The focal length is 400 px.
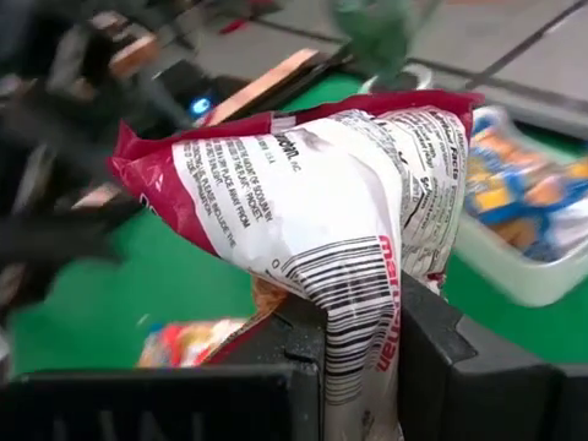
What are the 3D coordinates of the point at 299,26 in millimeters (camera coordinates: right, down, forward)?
(49, -1476, 2997)

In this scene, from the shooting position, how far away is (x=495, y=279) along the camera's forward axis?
1.218 feet

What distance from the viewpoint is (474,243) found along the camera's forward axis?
356 millimetres

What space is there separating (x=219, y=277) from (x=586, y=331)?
0.406 metres

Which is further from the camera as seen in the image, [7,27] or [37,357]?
[37,357]

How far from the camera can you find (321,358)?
6.2cm

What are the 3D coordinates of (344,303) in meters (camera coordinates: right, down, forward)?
(0.010, 0.016, 0.076)

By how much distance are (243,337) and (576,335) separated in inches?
14.09

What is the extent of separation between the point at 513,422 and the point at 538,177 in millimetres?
339

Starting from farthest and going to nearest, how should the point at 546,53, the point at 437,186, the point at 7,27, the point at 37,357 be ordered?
the point at 546,53, the point at 37,357, the point at 7,27, the point at 437,186

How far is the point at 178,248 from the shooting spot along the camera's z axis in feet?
1.996

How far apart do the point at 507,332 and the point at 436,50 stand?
2.346 m

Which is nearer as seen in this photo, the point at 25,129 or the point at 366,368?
the point at 366,368

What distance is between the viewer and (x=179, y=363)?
323 mm

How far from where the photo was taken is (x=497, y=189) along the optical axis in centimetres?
34.9

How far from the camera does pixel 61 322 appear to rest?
0.605 metres

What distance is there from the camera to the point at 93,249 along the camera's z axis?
225mm

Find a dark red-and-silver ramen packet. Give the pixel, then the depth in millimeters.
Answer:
[322,184], 84 millimeters
